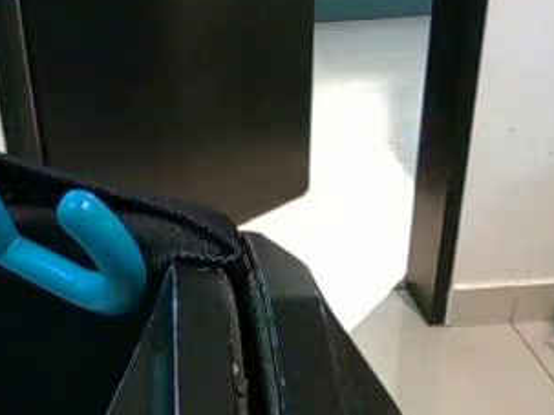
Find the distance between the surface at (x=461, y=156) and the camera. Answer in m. 1.314 metres
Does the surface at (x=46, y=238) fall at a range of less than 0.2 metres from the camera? Yes
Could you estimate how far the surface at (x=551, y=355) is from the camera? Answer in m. 1.400 metres
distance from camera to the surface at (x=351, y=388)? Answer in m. 0.078 metres
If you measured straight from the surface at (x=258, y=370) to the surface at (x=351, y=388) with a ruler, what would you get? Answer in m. 0.009 metres
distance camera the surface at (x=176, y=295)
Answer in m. 0.083 metres
